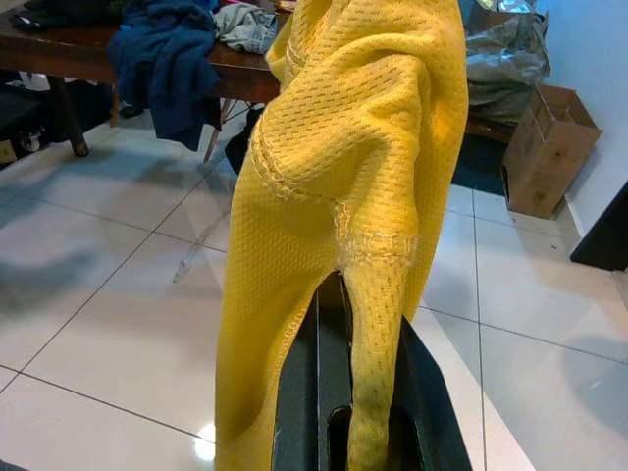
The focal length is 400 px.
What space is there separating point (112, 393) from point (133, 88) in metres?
0.69

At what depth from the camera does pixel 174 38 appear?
78.1 centimetres

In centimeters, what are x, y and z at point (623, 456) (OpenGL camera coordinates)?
(71.3, -51.6, -90.4)

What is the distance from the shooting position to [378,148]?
7.7 cm

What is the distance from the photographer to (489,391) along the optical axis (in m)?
1.00

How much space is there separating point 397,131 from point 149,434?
39.62 inches

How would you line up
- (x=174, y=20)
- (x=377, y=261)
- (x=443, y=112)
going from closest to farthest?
(x=377, y=261) < (x=443, y=112) < (x=174, y=20)

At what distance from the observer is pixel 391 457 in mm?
63

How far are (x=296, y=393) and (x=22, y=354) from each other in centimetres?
117.5

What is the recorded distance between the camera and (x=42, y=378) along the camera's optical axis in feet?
3.06

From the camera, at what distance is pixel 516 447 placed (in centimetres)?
90.5

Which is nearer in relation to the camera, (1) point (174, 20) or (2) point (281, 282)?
(2) point (281, 282)

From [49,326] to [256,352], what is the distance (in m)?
1.14

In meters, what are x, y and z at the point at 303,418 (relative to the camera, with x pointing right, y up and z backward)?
(-0.001, -0.029, -0.062)

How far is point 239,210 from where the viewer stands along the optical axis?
4.12 inches

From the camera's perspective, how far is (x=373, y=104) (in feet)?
0.26

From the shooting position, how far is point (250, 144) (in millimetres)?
100

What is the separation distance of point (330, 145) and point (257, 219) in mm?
30

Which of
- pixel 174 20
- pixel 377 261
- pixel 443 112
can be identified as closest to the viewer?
pixel 377 261

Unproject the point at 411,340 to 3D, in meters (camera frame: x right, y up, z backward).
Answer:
(0.018, -0.020, -0.072)

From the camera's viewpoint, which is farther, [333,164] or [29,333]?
[29,333]

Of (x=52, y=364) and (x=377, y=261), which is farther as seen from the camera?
(x=52, y=364)

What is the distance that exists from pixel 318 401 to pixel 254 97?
2.686 feet
